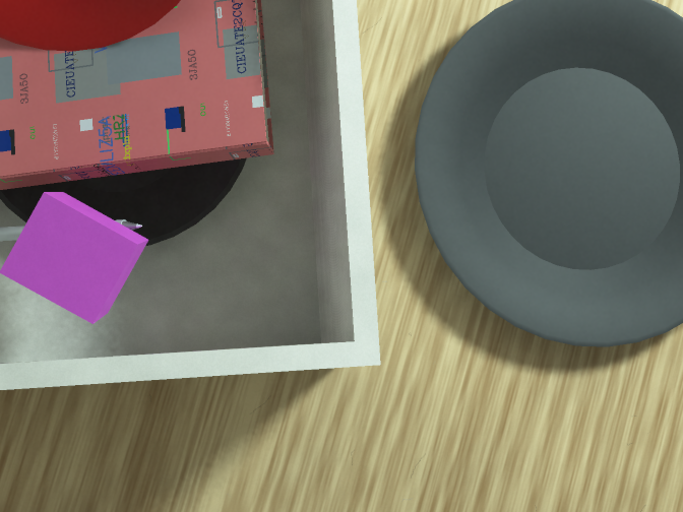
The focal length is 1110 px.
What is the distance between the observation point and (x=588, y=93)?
0.678 m

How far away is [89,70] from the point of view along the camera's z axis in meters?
0.571

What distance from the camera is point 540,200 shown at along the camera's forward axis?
0.668 meters

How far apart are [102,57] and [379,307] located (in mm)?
213

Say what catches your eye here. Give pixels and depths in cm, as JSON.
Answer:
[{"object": "block", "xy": [73, 256], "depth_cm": 52.3}, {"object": "plate", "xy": [590, 168], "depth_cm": 67.4}]

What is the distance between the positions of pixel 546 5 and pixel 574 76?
0.047 meters

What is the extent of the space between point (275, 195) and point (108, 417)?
15.8 centimetres

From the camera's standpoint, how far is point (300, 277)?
2.109 feet

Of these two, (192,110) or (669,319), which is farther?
(669,319)

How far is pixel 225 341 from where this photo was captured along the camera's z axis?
2.078ft

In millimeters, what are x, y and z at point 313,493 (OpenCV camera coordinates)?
(-16, 136, 637)

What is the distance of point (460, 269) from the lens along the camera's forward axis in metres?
0.640

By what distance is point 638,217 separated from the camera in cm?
67.6

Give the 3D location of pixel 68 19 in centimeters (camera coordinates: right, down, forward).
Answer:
(-14.1, -12.2, 57.2)

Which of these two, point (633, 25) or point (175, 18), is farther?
point (633, 25)

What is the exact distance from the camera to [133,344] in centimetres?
62.5

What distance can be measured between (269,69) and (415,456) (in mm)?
241
